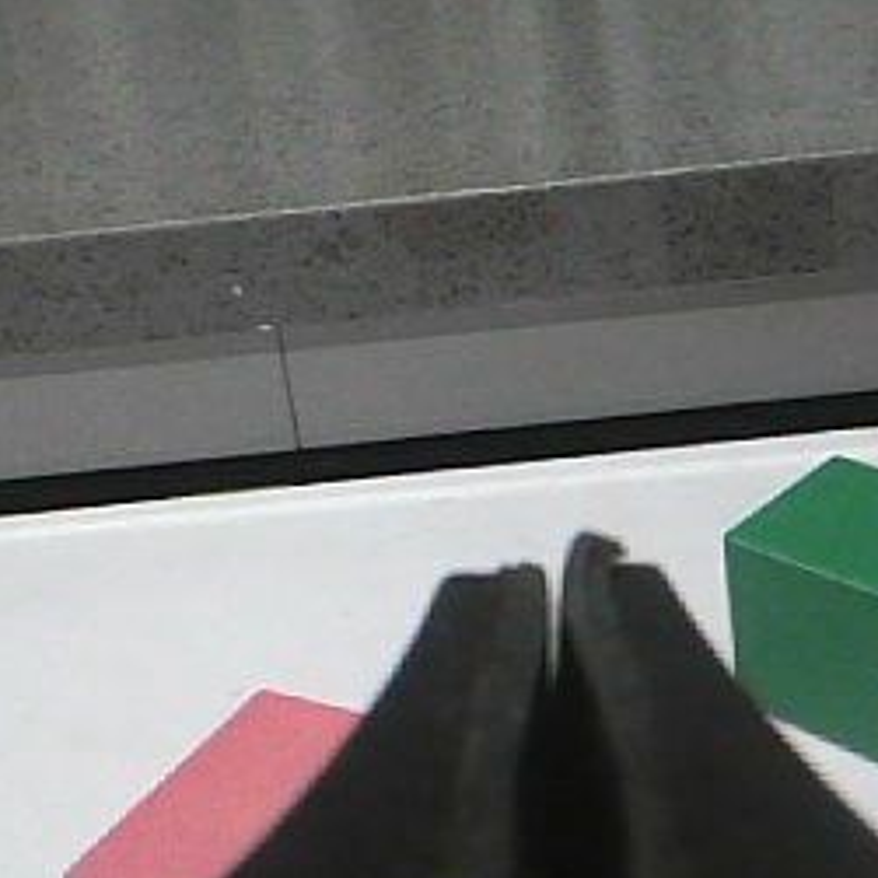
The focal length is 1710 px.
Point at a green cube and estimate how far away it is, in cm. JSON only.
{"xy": [869, 571], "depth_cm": 39.6}
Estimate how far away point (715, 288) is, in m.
0.55
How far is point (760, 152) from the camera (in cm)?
53.2
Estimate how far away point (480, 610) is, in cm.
11.4
